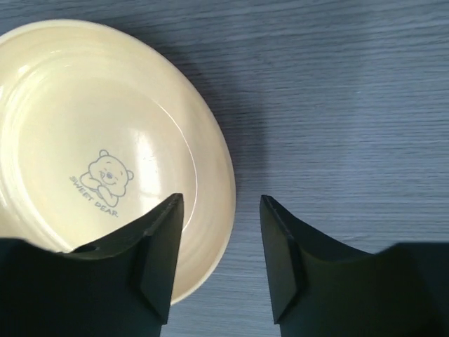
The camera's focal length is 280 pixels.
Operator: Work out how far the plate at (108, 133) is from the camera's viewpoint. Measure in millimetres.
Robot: About 184 mm.
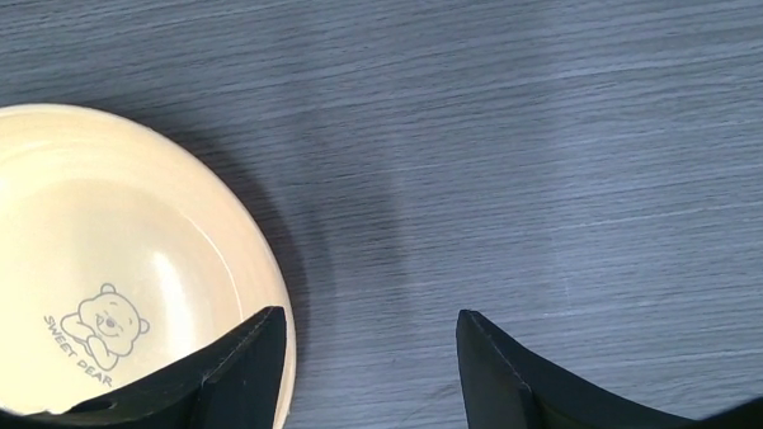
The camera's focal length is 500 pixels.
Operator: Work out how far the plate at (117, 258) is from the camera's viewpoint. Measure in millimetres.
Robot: About 224 mm.
